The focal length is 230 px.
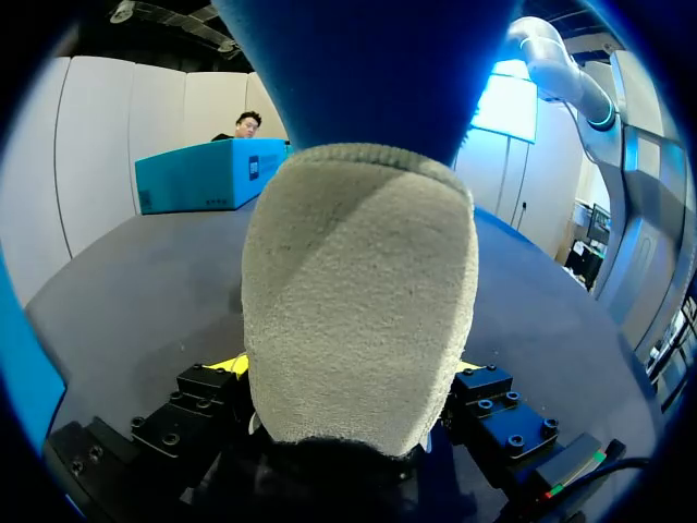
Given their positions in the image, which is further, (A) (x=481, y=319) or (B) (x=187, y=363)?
(A) (x=481, y=319)

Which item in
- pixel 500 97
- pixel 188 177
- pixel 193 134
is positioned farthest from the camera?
pixel 193 134

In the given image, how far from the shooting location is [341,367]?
0.050 meters

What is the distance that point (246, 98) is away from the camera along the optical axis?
2.032 m

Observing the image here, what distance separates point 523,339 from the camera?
156 millimetres

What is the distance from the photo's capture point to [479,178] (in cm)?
184.9

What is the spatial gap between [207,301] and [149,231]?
29.0 cm

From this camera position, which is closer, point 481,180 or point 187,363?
point 187,363

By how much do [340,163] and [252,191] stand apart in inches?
19.52

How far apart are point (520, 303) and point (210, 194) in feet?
1.738

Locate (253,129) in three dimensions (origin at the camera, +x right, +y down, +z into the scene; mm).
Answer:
(-800, -1190, 1612)

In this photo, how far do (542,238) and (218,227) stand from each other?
2.916 metres

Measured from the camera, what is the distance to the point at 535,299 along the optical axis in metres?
0.211

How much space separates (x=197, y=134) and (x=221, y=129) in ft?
1.047

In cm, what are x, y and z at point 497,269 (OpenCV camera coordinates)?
(20.7, 0.3, 26.8)

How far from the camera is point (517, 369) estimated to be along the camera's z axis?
0.422 ft

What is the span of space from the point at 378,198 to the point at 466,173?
92.15 inches

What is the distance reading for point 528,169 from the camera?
5.370 ft

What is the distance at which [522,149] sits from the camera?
61.98 inches

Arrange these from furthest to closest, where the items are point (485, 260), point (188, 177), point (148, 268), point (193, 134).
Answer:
point (193, 134) > point (188, 177) > point (485, 260) > point (148, 268)

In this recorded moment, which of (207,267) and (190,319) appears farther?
(207,267)

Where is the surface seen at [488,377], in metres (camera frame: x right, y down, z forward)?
(0.049, 0.038, 0.061)

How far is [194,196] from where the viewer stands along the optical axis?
38.3 cm
